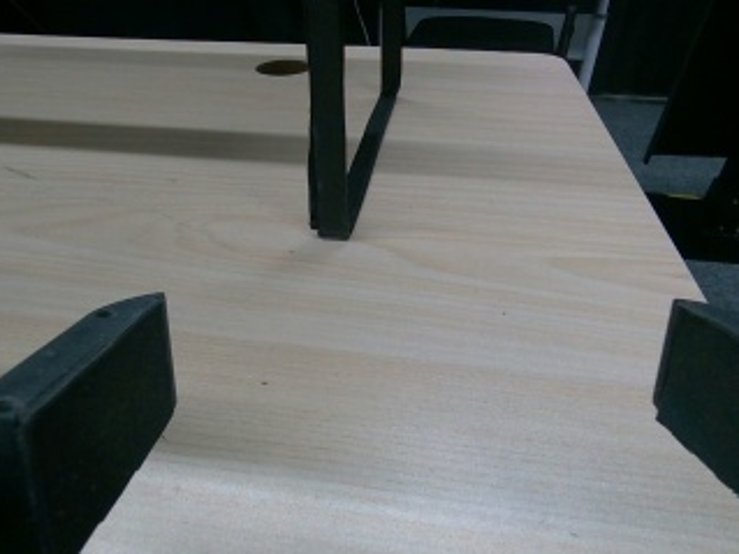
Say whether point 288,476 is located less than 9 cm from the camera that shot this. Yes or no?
No
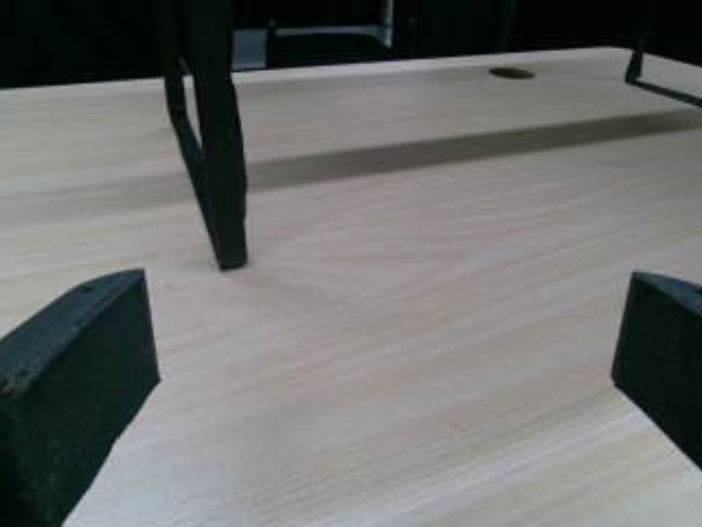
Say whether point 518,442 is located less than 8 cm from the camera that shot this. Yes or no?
No
